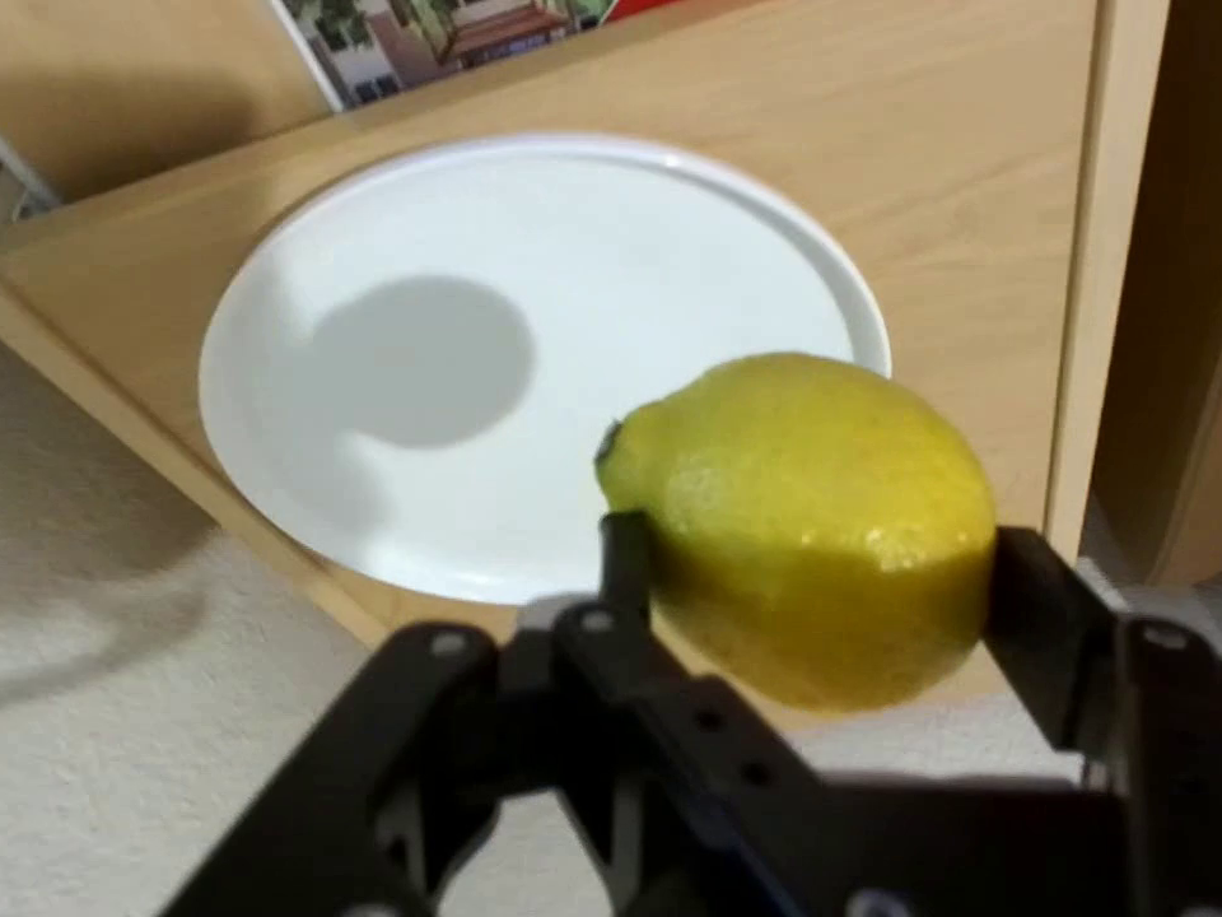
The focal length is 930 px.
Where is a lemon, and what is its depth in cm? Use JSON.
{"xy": [797, 473], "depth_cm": 14.8}
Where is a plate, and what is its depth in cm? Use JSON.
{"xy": [509, 284], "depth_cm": 32.1}
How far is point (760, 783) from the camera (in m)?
0.087
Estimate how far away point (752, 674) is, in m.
0.158
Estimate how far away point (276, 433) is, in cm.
37.0
